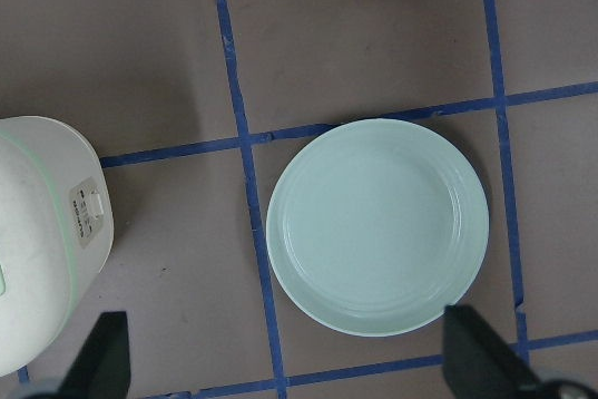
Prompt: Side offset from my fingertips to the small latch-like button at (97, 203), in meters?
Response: The lateral move that lines the hand up with the small latch-like button at (97, 203) is 0.13 meters left.

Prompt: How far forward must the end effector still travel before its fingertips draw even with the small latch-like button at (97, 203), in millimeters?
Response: The axial distance from the jaws to the small latch-like button at (97, 203) is 248 millimeters.

